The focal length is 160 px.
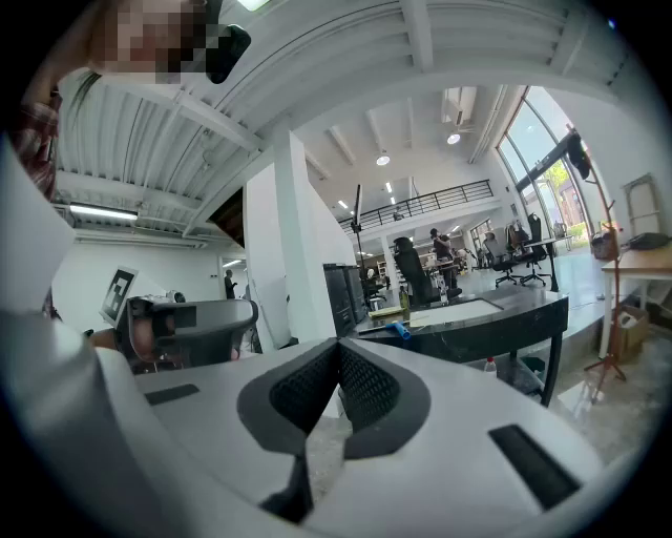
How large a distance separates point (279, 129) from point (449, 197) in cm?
597.2

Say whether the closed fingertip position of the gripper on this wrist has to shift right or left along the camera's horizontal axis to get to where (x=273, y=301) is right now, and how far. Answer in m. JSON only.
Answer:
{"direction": "left", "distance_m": 0.821}

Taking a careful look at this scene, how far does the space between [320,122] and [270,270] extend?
5.974 feet

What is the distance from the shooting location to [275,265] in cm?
210.4

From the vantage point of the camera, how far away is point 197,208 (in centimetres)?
215.4

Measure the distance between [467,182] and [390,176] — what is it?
2.982 metres

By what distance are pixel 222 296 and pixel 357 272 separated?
11.847 ft

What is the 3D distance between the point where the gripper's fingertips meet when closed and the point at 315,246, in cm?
125.9

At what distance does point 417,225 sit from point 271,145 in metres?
5.310

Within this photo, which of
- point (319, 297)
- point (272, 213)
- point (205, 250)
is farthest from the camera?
point (205, 250)

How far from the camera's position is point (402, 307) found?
98.7cm

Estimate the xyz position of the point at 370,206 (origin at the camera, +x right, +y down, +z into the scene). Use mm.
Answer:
(1325, -2499, 6423)

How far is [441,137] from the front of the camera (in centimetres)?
408.1

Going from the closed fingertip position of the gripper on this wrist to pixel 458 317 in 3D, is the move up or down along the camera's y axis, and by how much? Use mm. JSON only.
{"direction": "down", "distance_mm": 191}

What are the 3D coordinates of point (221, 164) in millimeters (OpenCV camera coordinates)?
(-1612, -1389, 1673)

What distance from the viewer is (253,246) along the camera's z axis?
6.087ft

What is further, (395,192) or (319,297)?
(395,192)

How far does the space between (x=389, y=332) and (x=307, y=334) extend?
733mm

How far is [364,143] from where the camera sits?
196.14 inches

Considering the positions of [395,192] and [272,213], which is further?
[395,192]

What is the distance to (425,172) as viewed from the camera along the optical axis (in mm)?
5106

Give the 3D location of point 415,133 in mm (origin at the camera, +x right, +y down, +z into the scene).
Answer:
(2570, -4426, 4143)

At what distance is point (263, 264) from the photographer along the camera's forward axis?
193.2cm

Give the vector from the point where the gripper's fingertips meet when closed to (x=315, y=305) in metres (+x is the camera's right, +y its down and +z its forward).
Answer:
(-0.166, 0.243, 1.059)

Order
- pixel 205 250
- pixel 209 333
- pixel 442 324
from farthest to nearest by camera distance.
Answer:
pixel 205 250
pixel 442 324
pixel 209 333

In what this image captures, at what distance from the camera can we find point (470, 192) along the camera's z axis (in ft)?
14.585

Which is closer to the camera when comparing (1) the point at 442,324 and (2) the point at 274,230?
(1) the point at 442,324
